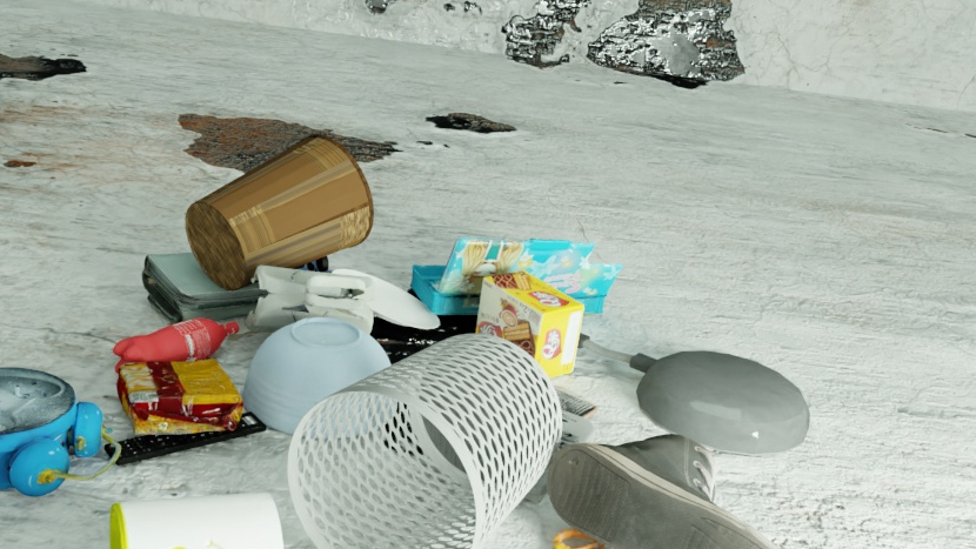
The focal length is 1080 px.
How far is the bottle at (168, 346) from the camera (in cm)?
106.9
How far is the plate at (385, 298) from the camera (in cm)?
122.6
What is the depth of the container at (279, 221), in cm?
117.0
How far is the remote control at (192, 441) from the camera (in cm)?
94.6
